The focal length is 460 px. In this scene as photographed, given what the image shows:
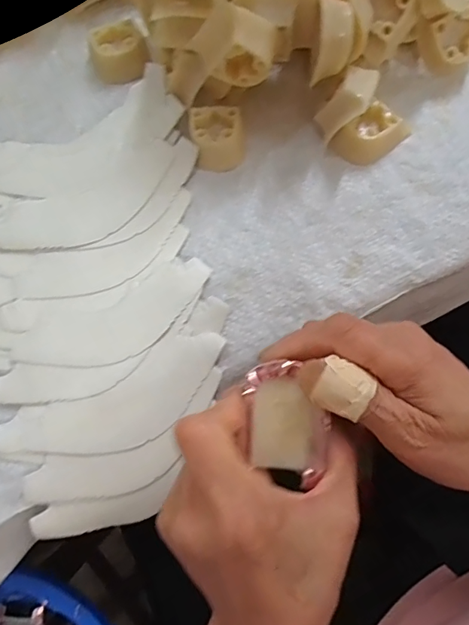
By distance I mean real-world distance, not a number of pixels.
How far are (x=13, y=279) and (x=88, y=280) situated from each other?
0.046 metres

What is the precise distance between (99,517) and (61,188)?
0.195m

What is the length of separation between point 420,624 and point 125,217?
0.296m

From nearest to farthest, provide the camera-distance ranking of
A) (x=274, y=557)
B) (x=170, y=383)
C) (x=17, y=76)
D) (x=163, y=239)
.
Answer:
1. (x=274, y=557)
2. (x=170, y=383)
3. (x=163, y=239)
4. (x=17, y=76)

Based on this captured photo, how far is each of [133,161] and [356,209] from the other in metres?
0.142

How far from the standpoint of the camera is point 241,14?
0.230 meters

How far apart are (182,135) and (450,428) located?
22.3 centimetres

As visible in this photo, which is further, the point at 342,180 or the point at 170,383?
the point at 342,180

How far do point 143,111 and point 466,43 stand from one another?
0.681ft

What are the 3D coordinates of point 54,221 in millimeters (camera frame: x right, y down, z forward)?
(-109, -55, 277)

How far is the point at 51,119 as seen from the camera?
0.306m

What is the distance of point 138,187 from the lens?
0.283 metres

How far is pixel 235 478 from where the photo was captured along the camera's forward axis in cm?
17.1

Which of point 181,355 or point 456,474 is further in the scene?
point 181,355

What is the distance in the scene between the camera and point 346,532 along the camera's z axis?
7.66 inches

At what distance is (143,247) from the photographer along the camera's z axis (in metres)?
0.273

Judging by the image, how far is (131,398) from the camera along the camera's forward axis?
0.816 ft

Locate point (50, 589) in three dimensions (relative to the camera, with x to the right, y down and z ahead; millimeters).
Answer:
(-126, 189, 313)

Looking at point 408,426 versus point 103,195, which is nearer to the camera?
point 408,426

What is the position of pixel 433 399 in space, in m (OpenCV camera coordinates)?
(0.081, 0.035, 0.185)

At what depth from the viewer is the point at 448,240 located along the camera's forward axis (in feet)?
0.901

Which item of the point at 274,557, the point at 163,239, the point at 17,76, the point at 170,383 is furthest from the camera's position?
the point at 17,76

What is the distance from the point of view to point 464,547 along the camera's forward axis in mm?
300
